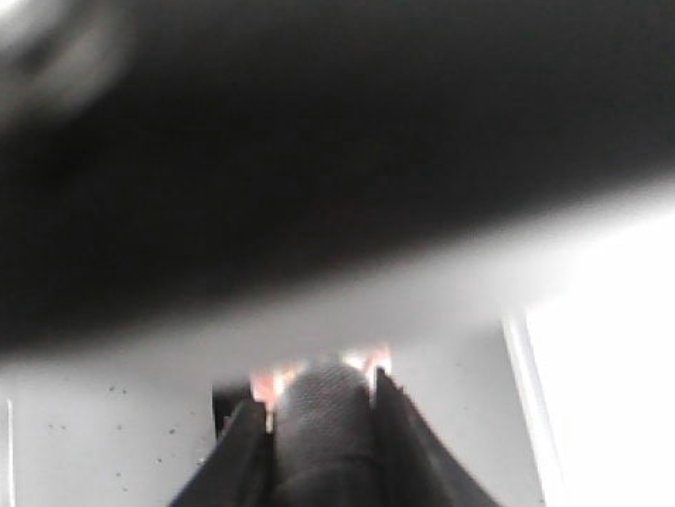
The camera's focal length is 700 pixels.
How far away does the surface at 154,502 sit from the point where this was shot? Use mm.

716 mm.

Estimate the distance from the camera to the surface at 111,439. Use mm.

662 mm.

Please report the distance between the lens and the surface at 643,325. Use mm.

353 mm.

